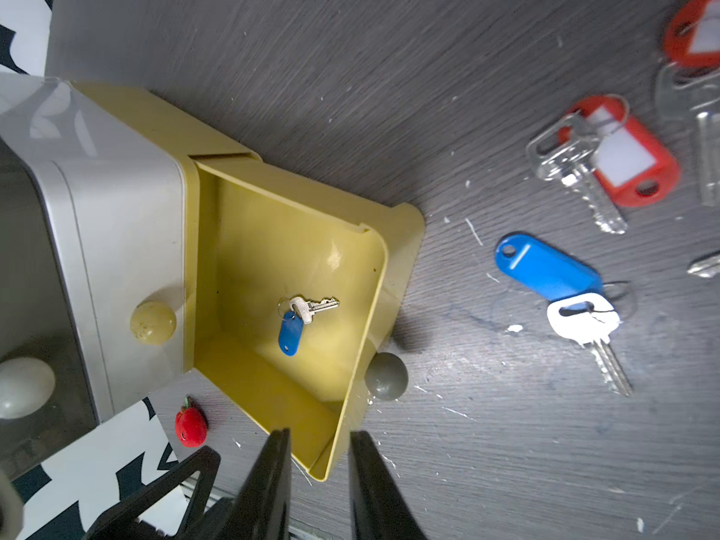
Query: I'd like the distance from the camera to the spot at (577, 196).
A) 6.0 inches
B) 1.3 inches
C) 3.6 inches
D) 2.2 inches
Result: A)
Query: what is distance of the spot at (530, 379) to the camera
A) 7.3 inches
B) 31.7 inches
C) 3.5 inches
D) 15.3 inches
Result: A)
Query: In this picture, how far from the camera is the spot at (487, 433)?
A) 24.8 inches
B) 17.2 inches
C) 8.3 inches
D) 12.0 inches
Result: C)
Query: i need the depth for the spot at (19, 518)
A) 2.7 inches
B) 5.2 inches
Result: B)
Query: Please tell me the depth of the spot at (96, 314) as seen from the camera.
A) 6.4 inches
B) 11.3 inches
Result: A)
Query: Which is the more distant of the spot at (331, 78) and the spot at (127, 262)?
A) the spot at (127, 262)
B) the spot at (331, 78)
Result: B)
